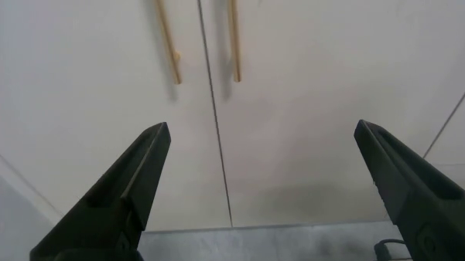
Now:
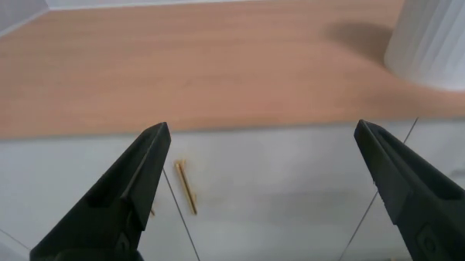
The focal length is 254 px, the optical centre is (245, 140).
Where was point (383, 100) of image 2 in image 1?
out of view
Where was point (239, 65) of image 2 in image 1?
out of view
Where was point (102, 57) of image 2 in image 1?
out of view
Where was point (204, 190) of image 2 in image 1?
[257, 32]
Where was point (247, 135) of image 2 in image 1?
out of view
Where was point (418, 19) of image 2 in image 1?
out of view
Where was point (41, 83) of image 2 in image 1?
out of view
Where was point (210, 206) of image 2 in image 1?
[259, 76]
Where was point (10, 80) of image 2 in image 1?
out of view
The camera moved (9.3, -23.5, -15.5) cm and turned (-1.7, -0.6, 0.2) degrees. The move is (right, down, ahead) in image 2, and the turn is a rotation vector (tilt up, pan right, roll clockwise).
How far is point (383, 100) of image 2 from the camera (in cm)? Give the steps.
In image 1: out of view, so can't triangulate
Depth ≈ 36.1 cm
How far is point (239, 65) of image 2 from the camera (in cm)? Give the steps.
In image 1: out of view, so can't triangulate
Depth ≈ 45.2 cm
